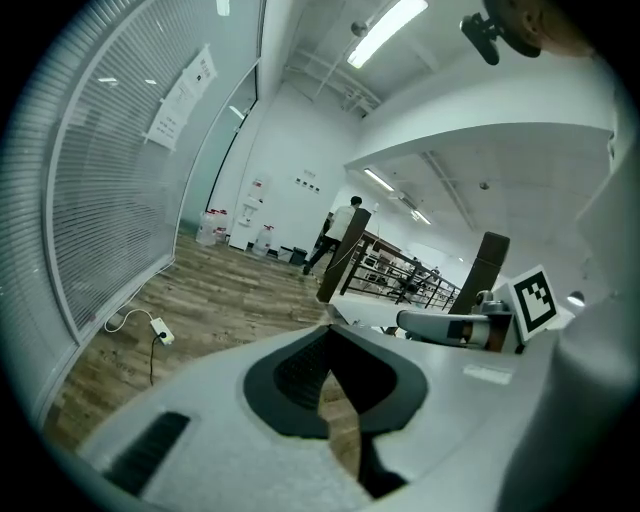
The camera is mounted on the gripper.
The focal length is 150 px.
Find the real distance, not the image one, between the spot at pixel (x=320, y=318) and the spot at pixel (x=430, y=193). (in m) Just the number.

4.88

Given the spot at pixel (x=337, y=294) and the spot at pixel (x=430, y=193), return the one farther from the camera.

spot at pixel (x=430, y=193)

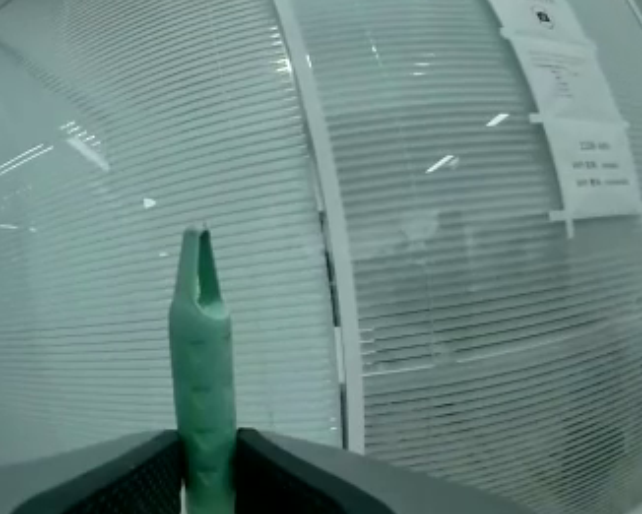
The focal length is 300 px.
Find the real distance, not the image one, between the spot at pixel (x=333, y=91) and the spot at pixel (x=272, y=197). (in m) Just the number.

0.26

Given the spot at pixel (x=211, y=390) and the spot at pixel (x=347, y=400), return the one farther from the camera.

spot at pixel (x=347, y=400)

